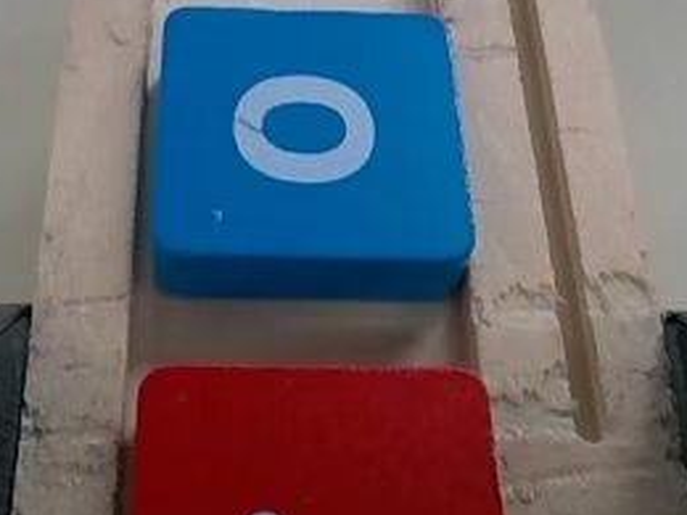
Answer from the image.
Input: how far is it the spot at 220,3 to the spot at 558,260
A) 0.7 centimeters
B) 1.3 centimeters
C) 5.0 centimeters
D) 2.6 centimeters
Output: C
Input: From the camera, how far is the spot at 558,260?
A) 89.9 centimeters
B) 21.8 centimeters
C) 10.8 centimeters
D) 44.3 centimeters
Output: C
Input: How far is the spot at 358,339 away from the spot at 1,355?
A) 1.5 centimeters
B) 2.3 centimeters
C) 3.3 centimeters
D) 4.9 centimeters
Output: C
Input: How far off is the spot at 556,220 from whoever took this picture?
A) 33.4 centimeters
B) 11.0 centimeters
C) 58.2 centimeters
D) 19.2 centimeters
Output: B
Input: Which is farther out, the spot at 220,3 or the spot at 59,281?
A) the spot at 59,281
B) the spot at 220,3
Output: B
